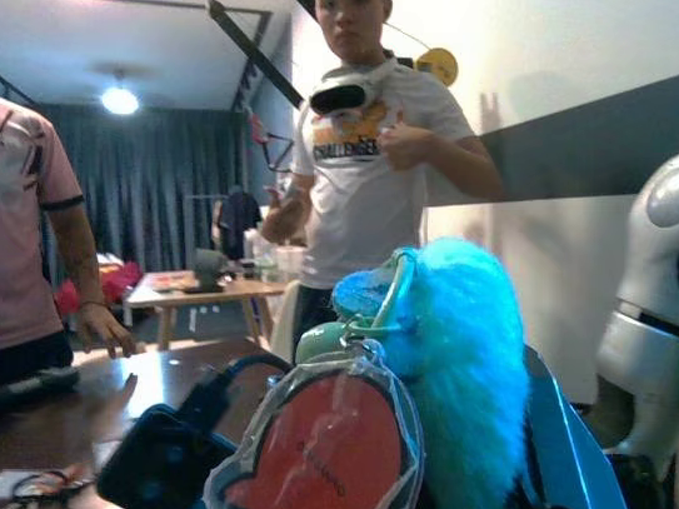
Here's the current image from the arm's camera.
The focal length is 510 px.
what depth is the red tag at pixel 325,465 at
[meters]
0.067
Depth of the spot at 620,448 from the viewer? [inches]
10.7
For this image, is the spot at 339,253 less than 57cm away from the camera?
no
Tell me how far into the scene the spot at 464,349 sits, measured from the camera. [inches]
3.0
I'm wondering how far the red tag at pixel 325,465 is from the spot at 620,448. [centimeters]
27.1
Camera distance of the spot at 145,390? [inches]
34.4
